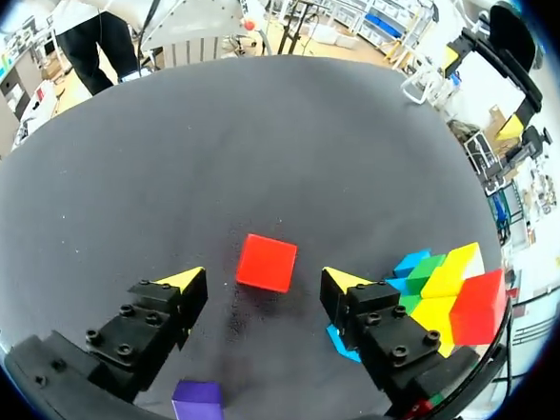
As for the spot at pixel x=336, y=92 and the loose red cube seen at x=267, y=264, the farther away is the spot at pixel x=336, y=92.
